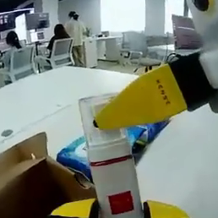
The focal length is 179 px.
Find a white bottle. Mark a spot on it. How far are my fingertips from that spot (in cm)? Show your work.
Where the fingertips would meet: pixel (118, 186), depth ≈ 12.4 cm
White bottle: pixel (115, 190), depth ≈ 10.0 cm
Ahead = object depth - fingertip depth = 10.0 - 12.4 = -2.4 cm
Right of the fingertips ≈ -0.1 cm
Down from the fingertips ≈ -0.8 cm
Straight-line distance = sqrt(ahead^2 + right^2 + down^2) = sqrt((-2.4)^2 + (-0.1)^2 + (-0.8)^2) = 2.5 cm
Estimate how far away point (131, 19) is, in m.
4.30
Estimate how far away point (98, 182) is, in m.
0.10
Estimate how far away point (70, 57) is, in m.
2.89
